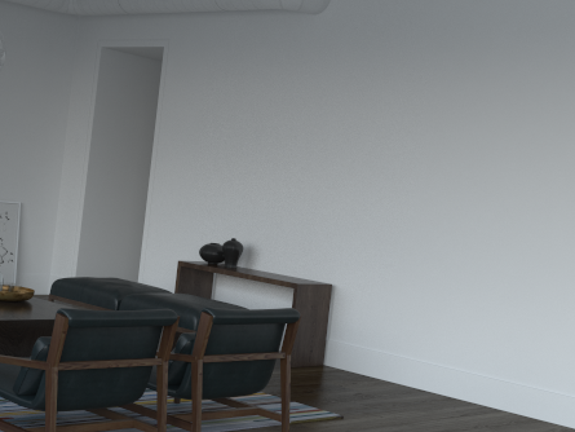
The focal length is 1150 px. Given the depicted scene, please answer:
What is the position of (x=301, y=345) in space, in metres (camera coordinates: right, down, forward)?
(0.11, 0.96, 8.52)

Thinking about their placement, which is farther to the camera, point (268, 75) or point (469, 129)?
point (268, 75)

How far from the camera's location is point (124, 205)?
37.4 ft

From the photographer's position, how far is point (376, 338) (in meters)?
8.43

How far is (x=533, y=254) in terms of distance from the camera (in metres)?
7.54

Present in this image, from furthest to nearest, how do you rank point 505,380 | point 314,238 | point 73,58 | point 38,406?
point 73,58, point 314,238, point 505,380, point 38,406

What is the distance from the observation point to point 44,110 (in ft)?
36.3

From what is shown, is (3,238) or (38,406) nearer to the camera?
(38,406)

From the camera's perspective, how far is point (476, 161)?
789 centimetres

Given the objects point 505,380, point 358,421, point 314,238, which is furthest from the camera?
point 314,238

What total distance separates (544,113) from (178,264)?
11.0 ft

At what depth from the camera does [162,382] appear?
5487 mm

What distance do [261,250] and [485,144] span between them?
7.47 feet

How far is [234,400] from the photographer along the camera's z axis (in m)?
6.37

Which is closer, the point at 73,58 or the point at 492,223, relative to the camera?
the point at 492,223

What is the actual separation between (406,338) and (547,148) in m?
1.74

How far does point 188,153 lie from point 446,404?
3536 millimetres

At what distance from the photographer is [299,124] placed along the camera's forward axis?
29.8ft

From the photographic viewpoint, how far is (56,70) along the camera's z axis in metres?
11.1

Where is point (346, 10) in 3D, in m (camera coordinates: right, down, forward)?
(0.46, -1.59, 8.80)

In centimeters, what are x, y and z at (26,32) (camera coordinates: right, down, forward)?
(-247, -173, 1085)

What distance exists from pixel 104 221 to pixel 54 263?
63 cm

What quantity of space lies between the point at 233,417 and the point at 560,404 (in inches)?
93.6
